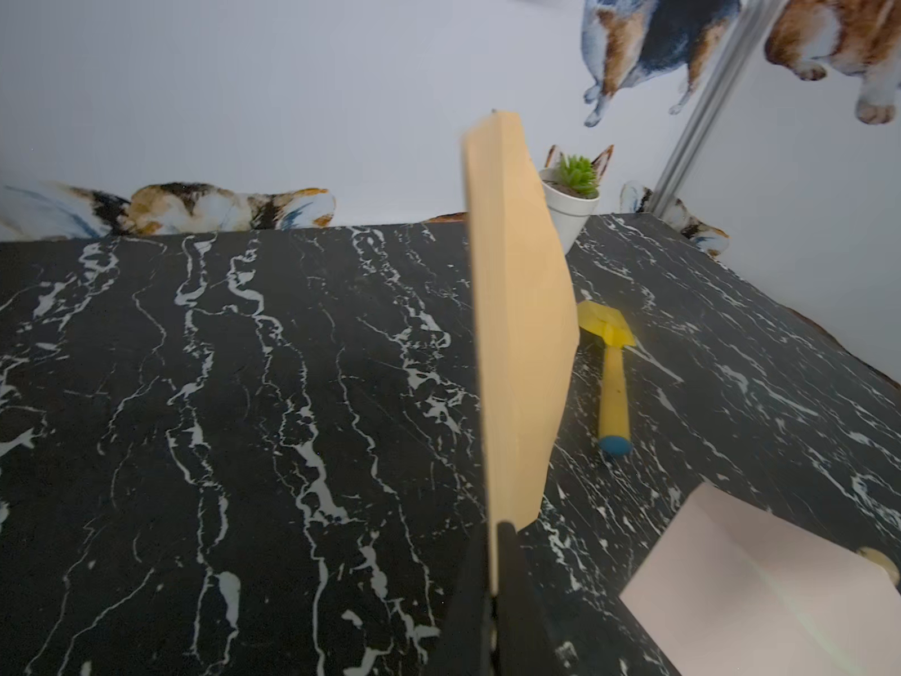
From the wrist camera, does the cream envelope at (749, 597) show up left or right of the gripper?
(a) right
(b) left

(a)

Say whether the yellow toy hammer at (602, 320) is less than 8 in from the pincer tips.
(a) No
(b) Yes

(a)

Range to the cream envelope?
(a) 17.6 in
(b) 10.2 in

(b)

How much higher or lower than the tool line is the cream envelope, as seen by the wrist camera?
(a) 7.2 in down
(b) 7.2 in up

(a)

